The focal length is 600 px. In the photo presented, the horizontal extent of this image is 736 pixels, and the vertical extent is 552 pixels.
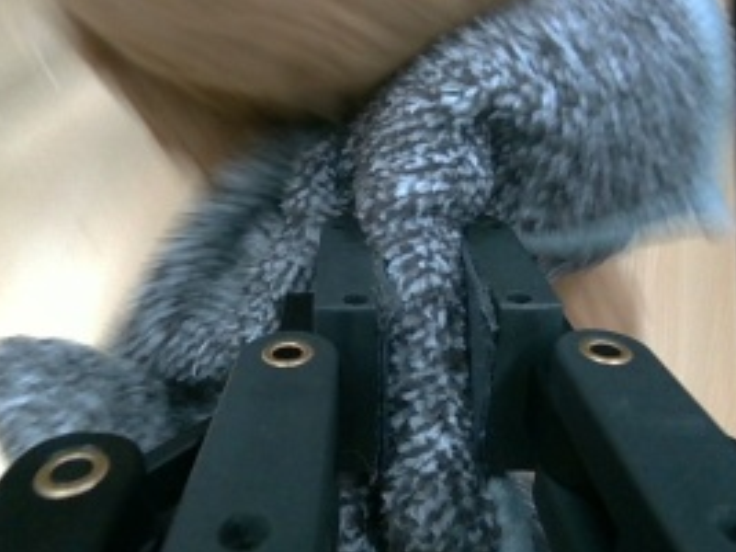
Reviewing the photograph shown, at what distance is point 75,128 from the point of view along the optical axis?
26.7 cm

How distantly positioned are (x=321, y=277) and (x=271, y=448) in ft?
0.106

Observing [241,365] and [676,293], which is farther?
[676,293]

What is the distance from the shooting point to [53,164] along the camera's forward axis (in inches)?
10.01

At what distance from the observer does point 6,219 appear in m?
0.235

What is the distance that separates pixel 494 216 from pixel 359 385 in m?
0.042

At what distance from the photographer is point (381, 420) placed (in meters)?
0.087

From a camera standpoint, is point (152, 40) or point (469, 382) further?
point (152, 40)

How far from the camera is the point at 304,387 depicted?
0.070 metres

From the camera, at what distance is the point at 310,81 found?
12.5 centimetres

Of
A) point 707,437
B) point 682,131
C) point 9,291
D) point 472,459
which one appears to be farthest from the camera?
point 9,291

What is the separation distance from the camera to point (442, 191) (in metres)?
0.096

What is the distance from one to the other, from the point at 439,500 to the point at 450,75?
0.067m

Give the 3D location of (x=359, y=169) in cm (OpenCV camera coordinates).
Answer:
(-0.1, -1.8, 10.3)

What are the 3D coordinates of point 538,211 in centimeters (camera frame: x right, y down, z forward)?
(3.2, -1.2, 11.3)

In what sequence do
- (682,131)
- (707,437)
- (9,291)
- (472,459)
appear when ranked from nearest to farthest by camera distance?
(707,437) < (472,459) < (682,131) < (9,291)

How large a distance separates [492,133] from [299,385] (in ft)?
0.183

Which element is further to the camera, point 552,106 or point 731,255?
point 731,255

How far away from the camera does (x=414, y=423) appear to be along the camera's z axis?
83mm

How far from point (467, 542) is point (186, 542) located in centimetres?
4.1

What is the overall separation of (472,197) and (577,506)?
0.049m

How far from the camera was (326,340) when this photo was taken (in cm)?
7.8

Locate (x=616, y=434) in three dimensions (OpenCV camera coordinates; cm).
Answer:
(2.6, 1.6, 6.1)
